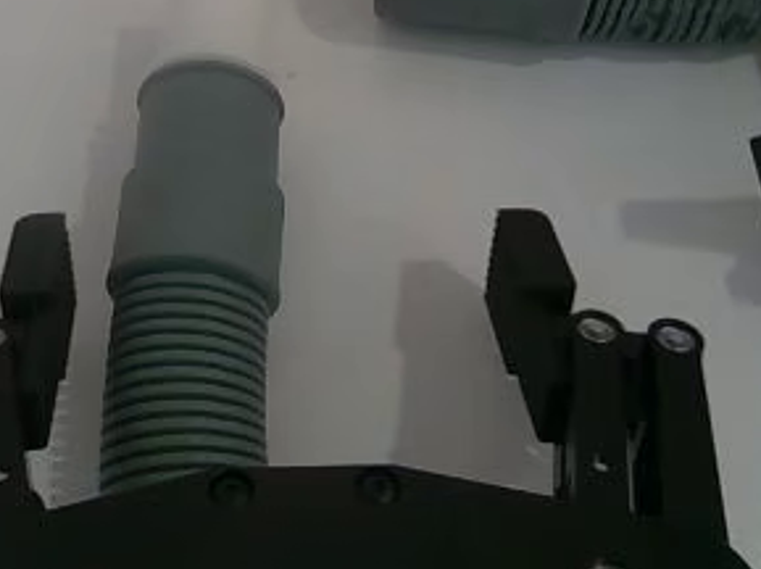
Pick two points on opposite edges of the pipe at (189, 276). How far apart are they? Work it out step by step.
Real size ≈ 2.4 cm
Endpoints: (109, 271), (277, 283)
Size in pixels = √((277 − 109)² + (283 − 271)²) = 168 px
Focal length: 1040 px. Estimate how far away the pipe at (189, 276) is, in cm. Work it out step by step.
Distance from the camera = focal length × real size / size in pixels = 1040 × 2.4 / 168 = 14.9 cm
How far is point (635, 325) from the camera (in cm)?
16.3
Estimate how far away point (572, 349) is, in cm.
13.6
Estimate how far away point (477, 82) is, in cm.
19.2
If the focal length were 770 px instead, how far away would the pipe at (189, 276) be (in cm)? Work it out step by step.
Distance from the camera = focal length × real size / size in pixels = 770 × 2.4 / 168 = 11.0 cm
